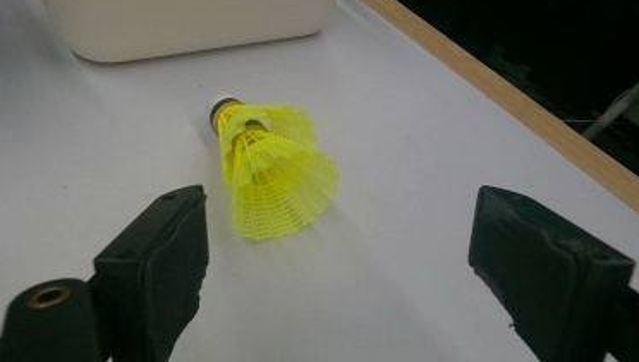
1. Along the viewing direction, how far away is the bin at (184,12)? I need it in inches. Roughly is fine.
11 inches.
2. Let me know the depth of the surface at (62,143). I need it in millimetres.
227 millimetres.
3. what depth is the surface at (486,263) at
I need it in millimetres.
91 millimetres.
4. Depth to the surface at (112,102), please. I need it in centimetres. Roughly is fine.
26 centimetres.
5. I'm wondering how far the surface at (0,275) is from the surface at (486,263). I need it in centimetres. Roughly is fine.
21 centimetres.
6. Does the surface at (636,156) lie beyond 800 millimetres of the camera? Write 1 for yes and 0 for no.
1
